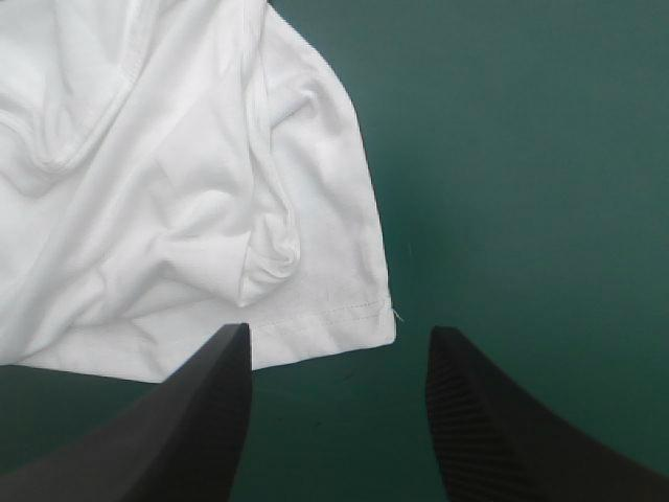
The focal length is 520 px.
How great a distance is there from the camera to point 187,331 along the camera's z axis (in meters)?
0.267

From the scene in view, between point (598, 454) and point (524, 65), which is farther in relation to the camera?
point (524, 65)

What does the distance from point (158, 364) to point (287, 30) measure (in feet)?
0.596

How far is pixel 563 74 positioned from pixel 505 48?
2.9 centimetres

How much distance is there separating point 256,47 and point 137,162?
0.259 ft

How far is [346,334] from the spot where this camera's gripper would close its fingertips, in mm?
137

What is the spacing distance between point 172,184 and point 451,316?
5.88 inches

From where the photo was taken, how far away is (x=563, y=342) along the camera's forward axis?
25.2cm

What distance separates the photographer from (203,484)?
8.5cm

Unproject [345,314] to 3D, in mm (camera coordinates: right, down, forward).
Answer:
(6, 44, 258)

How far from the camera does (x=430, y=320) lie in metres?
0.258

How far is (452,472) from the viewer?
10.2cm

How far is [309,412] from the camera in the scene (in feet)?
0.886

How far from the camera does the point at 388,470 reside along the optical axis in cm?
26.8

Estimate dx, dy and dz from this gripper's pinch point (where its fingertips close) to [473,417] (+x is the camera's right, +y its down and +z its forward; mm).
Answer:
(22, 0, -34)

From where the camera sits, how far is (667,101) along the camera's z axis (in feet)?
0.779

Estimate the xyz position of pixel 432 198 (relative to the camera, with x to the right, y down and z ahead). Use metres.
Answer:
(0.048, -0.014, 0.252)

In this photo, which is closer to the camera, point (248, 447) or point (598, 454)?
point (598, 454)

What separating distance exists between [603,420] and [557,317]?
5.6 centimetres

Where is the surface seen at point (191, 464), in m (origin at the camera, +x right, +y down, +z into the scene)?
(-0.021, 0.036, 0.078)

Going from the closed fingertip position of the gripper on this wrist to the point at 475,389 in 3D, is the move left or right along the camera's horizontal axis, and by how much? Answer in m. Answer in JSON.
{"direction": "right", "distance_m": 0.023}

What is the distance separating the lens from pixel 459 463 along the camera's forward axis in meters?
0.096

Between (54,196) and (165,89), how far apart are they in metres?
0.078

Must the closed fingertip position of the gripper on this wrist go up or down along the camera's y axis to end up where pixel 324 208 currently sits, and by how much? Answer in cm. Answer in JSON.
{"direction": "up", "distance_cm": 4.1}
